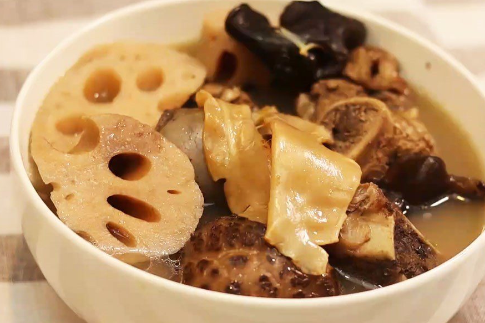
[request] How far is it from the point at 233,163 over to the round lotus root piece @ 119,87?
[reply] about 6.6 centimeters
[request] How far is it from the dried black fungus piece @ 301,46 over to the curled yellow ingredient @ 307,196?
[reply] about 8.7 centimeters
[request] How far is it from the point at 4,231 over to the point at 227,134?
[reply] about 10.2 centimeters
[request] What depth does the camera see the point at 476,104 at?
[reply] about 36.2 centimeters
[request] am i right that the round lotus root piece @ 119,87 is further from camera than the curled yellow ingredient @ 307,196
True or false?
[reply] true
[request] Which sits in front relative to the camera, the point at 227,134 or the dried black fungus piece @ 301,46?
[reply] the point at 227,134
